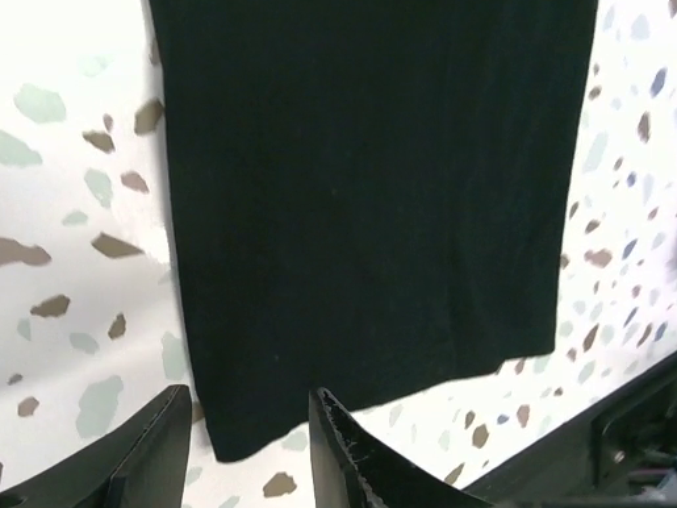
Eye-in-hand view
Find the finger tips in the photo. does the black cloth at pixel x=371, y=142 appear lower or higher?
higher
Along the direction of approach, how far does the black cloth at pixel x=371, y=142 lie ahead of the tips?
11.8cm
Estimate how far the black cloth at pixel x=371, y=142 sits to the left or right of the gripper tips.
right 4.9cm
